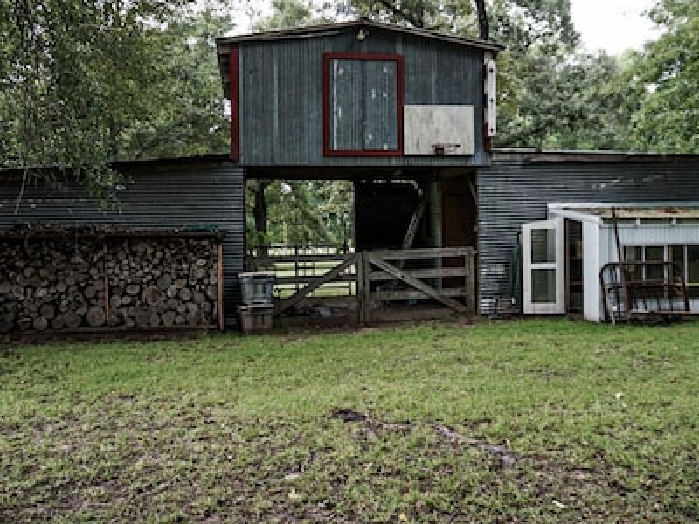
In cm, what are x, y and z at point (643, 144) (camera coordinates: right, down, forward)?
(899, -360, 1848)

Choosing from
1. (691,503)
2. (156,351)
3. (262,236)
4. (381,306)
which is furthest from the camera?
(262,236)

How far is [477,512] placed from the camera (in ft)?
10.7

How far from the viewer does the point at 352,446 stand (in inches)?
169

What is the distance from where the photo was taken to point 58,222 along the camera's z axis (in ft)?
33.5

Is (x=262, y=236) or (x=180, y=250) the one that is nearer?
(x=180, y=250)

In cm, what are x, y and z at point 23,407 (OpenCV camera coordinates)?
(-295, 132, 549)

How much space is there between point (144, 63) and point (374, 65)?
459 cm

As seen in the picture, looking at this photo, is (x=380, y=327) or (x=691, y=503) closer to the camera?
(x=691, y=503)

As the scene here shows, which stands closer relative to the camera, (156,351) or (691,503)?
(691,503)

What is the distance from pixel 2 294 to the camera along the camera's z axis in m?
9.75

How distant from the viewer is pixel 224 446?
172 inches

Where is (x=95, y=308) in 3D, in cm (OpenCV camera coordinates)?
(-413, 75, 986)

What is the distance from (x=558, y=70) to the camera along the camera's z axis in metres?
23.9

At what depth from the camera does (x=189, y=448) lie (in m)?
4.34

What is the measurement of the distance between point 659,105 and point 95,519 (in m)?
16.2

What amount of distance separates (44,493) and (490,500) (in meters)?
2.62

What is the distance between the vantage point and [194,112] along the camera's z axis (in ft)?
65.7

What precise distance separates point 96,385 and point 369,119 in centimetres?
678

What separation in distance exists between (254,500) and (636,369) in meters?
4.74

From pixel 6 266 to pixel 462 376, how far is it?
7.59 m

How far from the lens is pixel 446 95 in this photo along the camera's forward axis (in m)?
11.3

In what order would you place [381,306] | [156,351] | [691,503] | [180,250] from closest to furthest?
[691,503], [156,351], [180,250], [381,306]
